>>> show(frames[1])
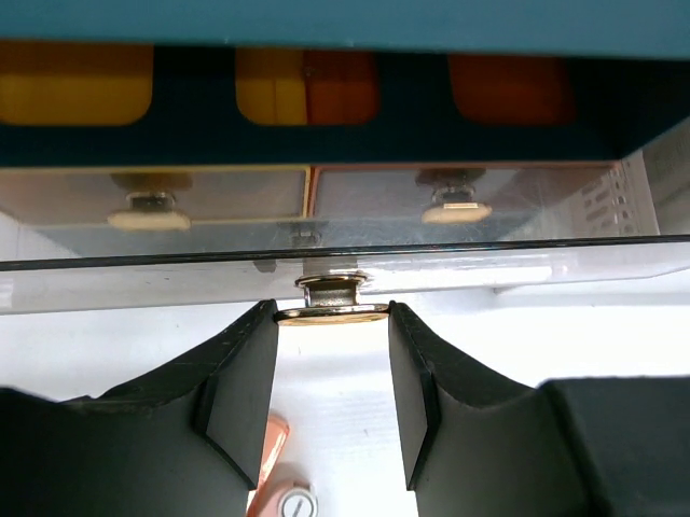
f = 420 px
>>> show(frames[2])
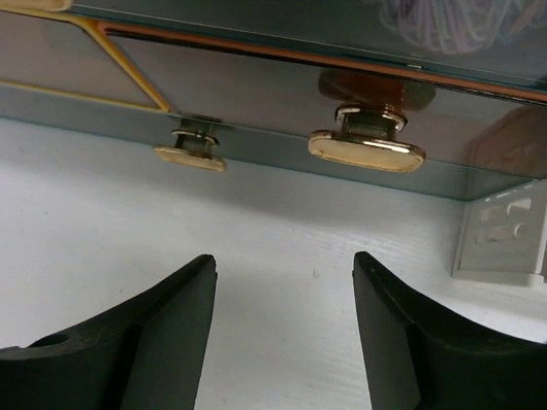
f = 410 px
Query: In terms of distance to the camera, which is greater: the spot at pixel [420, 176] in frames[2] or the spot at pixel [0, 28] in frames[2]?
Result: spot at pixel [420, 176] in frames[2]
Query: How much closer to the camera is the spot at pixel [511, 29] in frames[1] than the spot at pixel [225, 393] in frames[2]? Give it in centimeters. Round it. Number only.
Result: 11
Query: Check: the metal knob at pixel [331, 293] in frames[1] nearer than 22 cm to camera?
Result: Yes
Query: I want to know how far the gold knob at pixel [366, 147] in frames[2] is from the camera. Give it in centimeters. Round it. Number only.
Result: 13
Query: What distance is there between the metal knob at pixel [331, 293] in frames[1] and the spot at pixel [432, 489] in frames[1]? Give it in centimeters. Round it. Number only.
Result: 8
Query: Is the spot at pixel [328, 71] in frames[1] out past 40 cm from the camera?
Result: No
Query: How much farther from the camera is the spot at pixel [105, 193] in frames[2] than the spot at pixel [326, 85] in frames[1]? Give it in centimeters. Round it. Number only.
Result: 6
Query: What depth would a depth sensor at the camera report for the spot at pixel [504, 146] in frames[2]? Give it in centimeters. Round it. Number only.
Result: 14
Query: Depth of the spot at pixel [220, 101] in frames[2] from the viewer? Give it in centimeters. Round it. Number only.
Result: 15
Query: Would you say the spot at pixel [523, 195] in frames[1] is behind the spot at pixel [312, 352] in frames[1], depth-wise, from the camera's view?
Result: No
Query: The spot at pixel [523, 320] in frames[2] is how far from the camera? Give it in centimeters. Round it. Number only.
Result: 24
